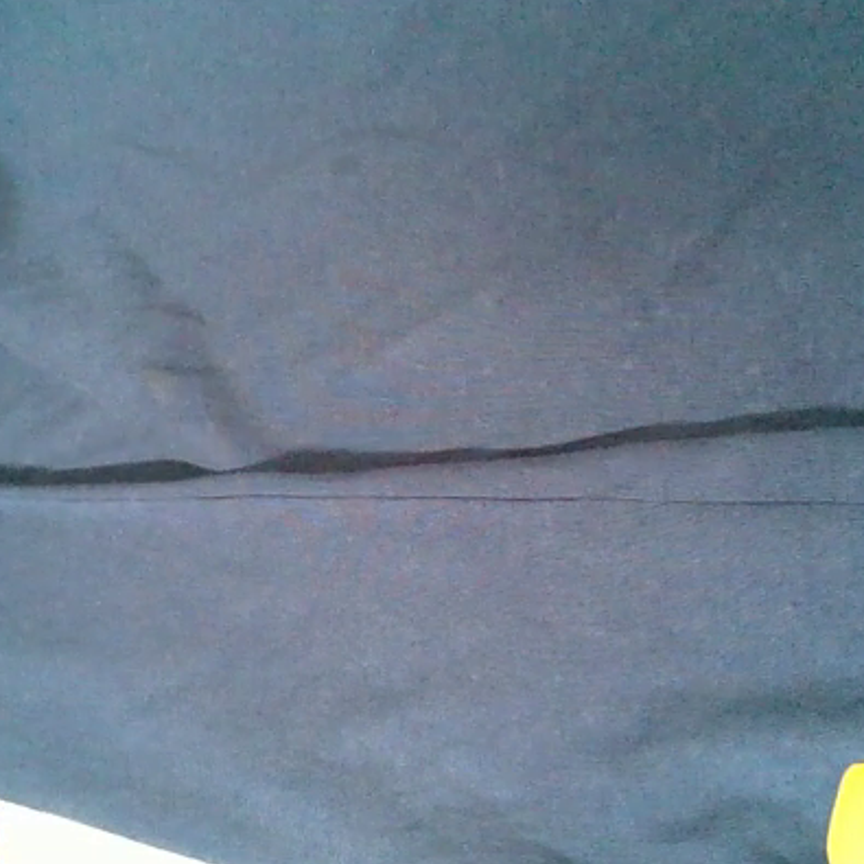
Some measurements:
Moving straight along its axis, the tool tip reaches the level of the navy cloth seen at (x=410, y=429) after 6 in.
